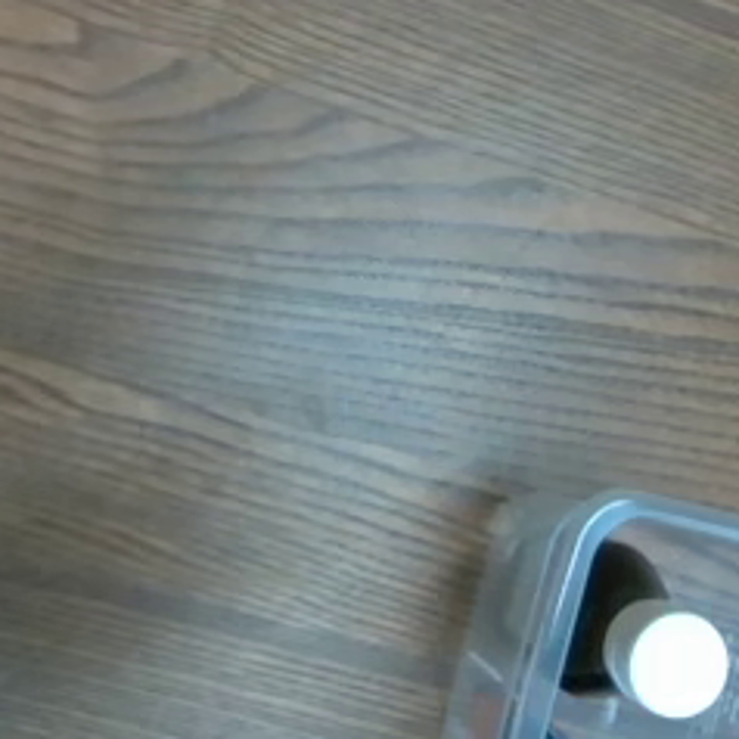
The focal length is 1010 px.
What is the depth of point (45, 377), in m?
0.364
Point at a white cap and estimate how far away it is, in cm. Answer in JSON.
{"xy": [666, 653], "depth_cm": 28.0}
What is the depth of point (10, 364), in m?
0.362
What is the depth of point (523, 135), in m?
0.396
